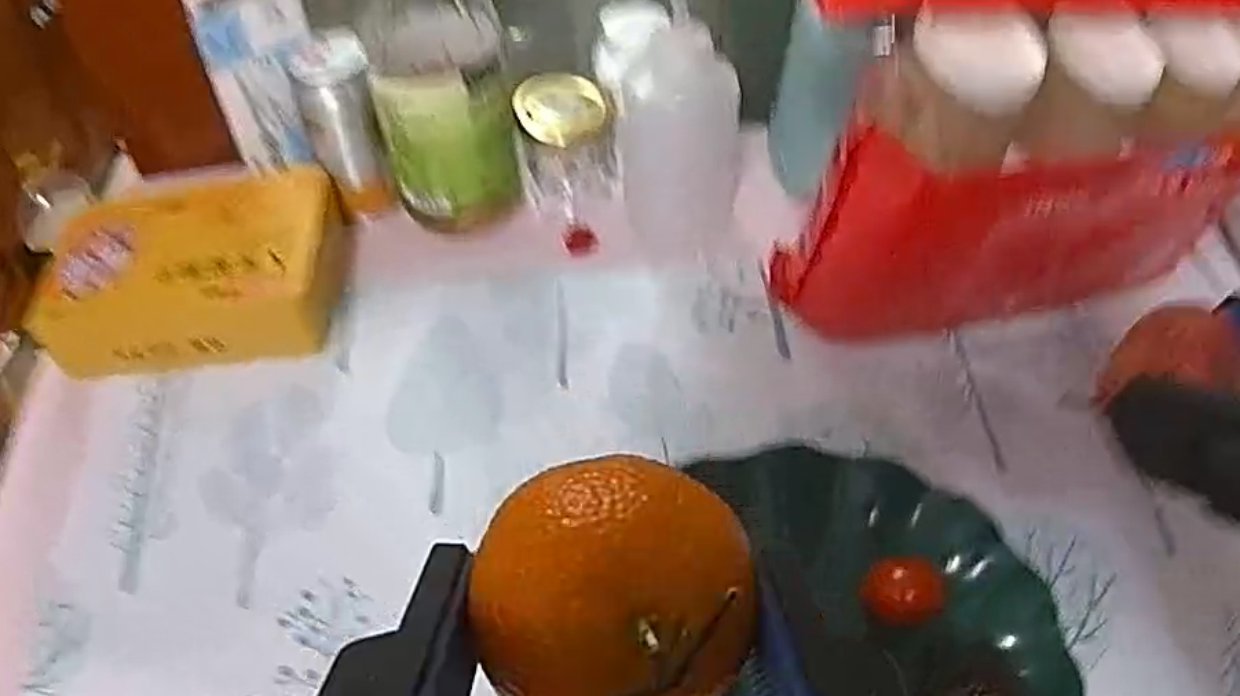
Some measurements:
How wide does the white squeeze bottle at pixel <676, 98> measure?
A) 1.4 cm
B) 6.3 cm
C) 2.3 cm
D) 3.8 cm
B
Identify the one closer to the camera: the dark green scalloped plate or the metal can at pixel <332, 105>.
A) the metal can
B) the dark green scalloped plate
B
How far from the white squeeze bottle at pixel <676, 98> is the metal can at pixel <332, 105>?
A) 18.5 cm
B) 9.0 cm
A
